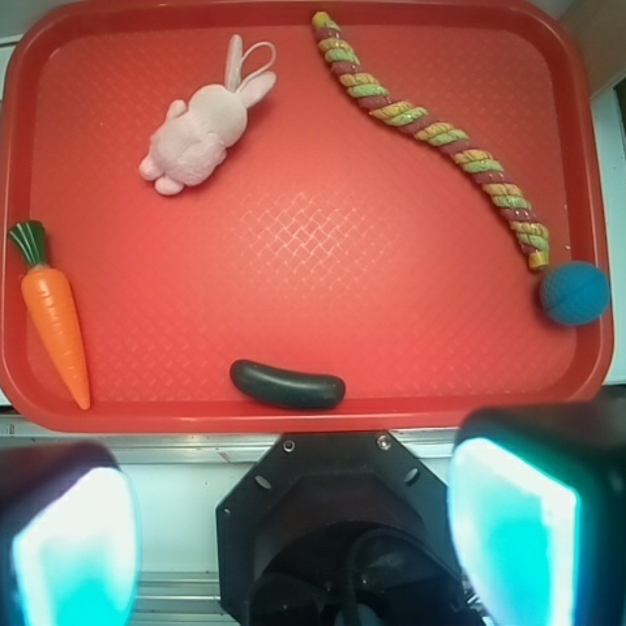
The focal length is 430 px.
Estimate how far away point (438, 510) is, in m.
0.26
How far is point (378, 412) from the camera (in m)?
0.27
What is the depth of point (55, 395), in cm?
27.9
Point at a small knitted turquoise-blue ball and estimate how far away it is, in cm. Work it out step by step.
Pixel: (574, 292)
Endpoints: (540, 294), (611, 294)
Span in the image = 611 - 540 = 71 px
True span ≈ 4.1 cm
Depth = focal length · true span / span in the image = 430 · 4.1 / 71 = 24.8 cm
